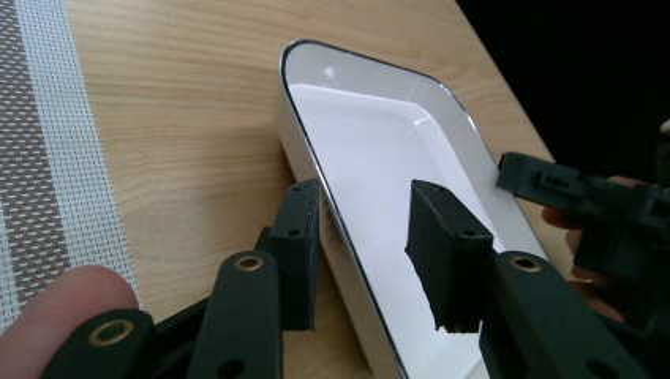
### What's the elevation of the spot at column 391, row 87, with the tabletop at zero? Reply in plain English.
It's 2.2 centimetres up.

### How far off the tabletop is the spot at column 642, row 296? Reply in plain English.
Its height is 6.5 centimetres.

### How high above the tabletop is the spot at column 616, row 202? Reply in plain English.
It's 7.7 centimetres up.

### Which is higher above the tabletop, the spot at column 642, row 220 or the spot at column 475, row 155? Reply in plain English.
The spot at column 642, row 220 is higher.

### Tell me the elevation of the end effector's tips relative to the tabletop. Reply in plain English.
The tips are 4.4 centimetres up.

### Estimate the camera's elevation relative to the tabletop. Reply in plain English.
The camera is at 12.0 centimetres.

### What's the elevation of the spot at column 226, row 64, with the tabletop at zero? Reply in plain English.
It's 0.0 centimetres up.

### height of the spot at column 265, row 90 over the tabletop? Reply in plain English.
It's 0.0 centimetres up.

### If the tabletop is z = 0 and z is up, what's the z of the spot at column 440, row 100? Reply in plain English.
It's 3.1 centimetres up.

